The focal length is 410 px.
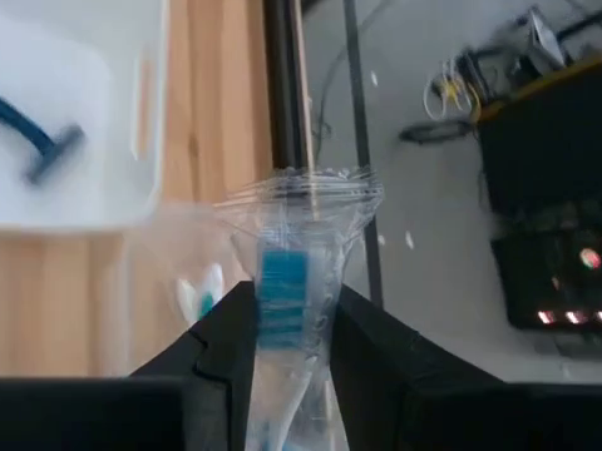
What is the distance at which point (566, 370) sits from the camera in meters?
2.302

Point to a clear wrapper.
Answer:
[294, 226]

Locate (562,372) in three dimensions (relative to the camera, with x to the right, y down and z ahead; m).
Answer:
(1.372, 0.780, 2.283)

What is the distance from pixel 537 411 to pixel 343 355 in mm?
54

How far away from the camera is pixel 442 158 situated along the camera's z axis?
6.527ft

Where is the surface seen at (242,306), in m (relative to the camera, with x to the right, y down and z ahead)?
(-0.013, 0.017, 0.086)

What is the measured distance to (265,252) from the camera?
9.5 centimetres

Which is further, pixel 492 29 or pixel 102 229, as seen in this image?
pixel 492 29

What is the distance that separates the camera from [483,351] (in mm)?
1902

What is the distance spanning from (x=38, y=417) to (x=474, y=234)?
2.164 meters

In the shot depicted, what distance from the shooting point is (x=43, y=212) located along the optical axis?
0.658ft

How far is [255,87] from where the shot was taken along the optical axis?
311mm

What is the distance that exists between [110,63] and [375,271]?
1426 millimetres

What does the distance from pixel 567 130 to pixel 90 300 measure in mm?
2141

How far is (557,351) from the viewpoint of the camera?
2285 millimetres

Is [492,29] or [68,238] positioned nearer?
[68,238]

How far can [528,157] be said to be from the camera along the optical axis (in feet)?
6.623

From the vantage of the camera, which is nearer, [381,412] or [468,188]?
[381,412]
